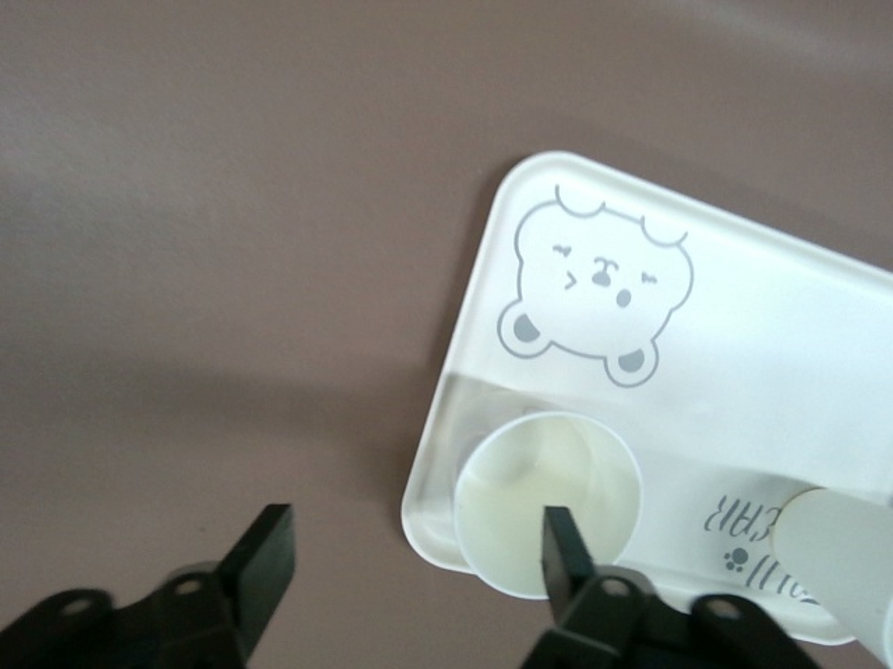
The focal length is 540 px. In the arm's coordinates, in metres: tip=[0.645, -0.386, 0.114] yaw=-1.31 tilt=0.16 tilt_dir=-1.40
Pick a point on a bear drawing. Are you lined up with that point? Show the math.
Bear drawing: pixel (597, 286)
Going straight down, the gripper lands at: (395, 437)
Offset right in the picture ≈ 0.109 m
Offset up in the picture ≈ 0.076 m
Picture right, in the arm's axes = (cos(yaw), sin(yaw)) = (cos(-1.31), sin(-1.31)) = (0.258, -0.966)
Picture up, in the arm's axes = (-sin(yaw), cos(yaw)) = (0.966, 0.258)
Move = offset right × picture right + offset up × picture up = 0.109 × (0.258, -0.966) + 0.076 × (0.966, 0.258) = (0.102, -0.086) m
Goal = tip + move = (0.645, -0.386) + (0.102, -0.086) = (0.747, -0.472) m
Length of the move = √(0.102² + (-0.086)²) = 0.133 m
Lined up (within 0.02 m)? 0.133 ≥ 0.02, so no
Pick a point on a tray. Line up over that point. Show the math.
Tray: pixel (783, 349)
Going straight down, the gripper lands at: (395, 437)
Offset right in the picture ≈ 0.223 m
Offset up in the picture ≈ 0.038 m
Picture right, in the arm's axes = (cos(yaw), sin(yaw)) = (cos(-1.31), sin(-1.31)) = (0.258, -0.966)
Picture up, in the arm's axes = (-sin(yaw), cos(yaw)) = (0.966, 0.258)
Move = offset right × picture right + offset up × picture up = 0.223 × (0.258, -0.966) + 0.038 × (0.966, 0.258) = (0.094, -0.206) m
Goal = tip + move = (0.645, -0.386) + (0.094, -0.206) = (0.739, -0.592) m
Length of the move = √(0.094² + (-0.206)²) = 0.226 m
Lined up already (within 0.02 m)? 0.226 ≥ 0.02, so no
